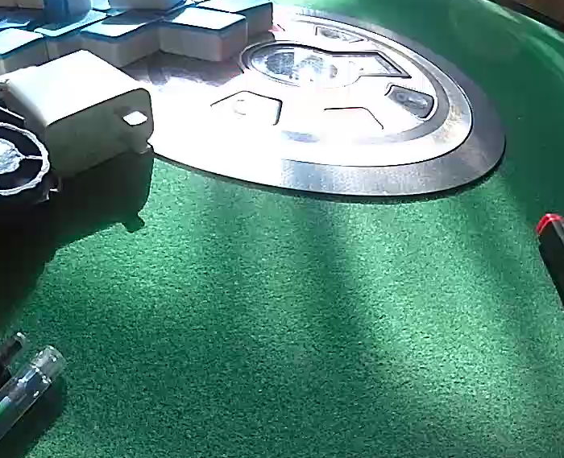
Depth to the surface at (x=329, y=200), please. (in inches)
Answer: 7 in.
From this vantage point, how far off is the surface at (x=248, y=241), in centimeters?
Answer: 17 cm.
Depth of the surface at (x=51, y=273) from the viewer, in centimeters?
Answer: 15 cm.
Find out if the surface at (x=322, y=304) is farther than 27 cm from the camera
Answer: No.
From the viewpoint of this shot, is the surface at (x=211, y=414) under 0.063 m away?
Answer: No.
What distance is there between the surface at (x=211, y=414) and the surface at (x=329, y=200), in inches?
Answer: 4 in.
